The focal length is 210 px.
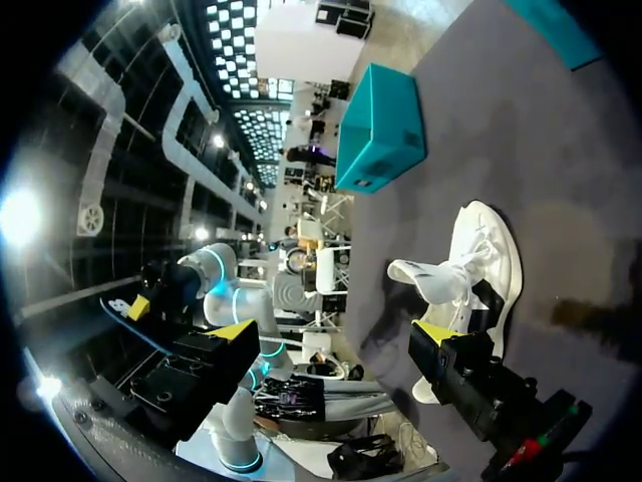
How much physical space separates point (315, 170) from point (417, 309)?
5.561 metres

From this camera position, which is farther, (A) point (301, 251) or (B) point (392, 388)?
(A) point (301, 251)

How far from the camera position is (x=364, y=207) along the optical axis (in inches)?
33.63

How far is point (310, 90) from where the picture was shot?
4.779 m

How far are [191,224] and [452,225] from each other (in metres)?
6.529

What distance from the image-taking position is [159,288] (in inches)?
9.91

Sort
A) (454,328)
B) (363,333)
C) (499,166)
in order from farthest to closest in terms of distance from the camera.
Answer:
(363,333) → (499,166) → (454,328)

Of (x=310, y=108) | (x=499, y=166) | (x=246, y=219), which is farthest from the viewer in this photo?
(x=246, y=219)

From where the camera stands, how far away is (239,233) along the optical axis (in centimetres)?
657.0

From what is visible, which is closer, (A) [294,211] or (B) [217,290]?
(B) [217,290]

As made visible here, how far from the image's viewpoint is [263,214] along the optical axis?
6.623m

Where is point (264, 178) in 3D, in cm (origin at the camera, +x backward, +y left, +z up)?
(-655.3, 235.9, 230.1)

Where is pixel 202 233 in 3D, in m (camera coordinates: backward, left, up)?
(-5.660, 4.137, 0.419)

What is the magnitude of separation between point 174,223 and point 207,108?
3.581 metres

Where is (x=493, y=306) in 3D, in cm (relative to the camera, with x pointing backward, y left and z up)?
(-19.8, -19.4, -7.3)

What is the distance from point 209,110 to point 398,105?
696.9cm

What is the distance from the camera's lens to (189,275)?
0.335 metres

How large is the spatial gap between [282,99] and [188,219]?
4.486 meters

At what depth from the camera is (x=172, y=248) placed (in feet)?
14.437

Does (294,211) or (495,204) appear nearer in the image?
(495,204)

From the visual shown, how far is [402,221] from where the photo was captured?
0.544 m

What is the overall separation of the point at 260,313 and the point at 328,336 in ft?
13.236

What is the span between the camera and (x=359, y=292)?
834 millimetres
